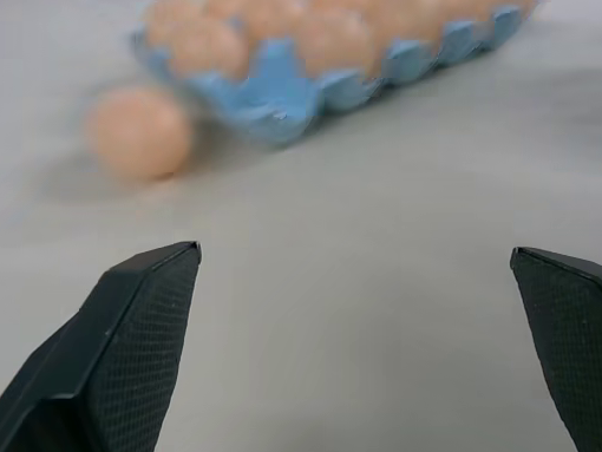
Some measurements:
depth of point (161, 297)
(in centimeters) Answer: 8 cm.
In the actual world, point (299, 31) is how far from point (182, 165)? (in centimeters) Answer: 10 cm.
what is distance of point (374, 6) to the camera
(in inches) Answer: 11 in.
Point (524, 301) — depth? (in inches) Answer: 4 in.
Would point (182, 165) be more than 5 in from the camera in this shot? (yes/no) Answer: Yes.
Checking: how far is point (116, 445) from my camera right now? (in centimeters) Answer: 6 cm.
